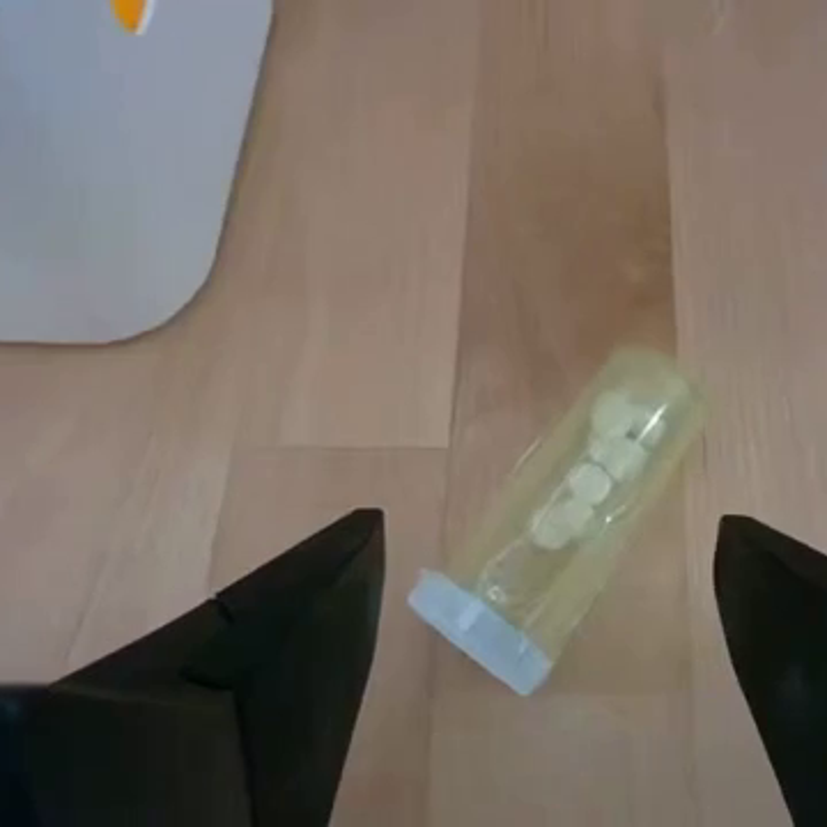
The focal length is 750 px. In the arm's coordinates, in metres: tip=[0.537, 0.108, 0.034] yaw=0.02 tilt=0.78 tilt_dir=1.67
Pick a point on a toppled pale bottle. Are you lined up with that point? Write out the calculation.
Toppled pale bottle: at (580, 511)
Spot straight below the gripper: (553, 593)
Offset right in the image ≈ 0.005 m
Offset up in the image ≈ 0.016 m
Image right, in the arm's axes = (cos(yaw), sin(yaw)) = (cos(0.02), sin(0.02)) = (1.000, 0.020)
Image up, in the arm's axes = (-sin(yaw), cos(yaw)) = (-0.020, 1.000)
Move = offset right × image right + offset up × image up = 0.005 × (1.000, 0.020) + 0.016 × (-0.020, 1.000) = (0.005, 0.016) m
Goal = tip + move = (0.537, 0.108) + (0.005, 0.016) = (0.542, 0.124) m
Length of the move = √(0.005² + 0.016²) = 0.017 m
Lined up (within 0.02 m)? 0.017 < 0.02, so yes
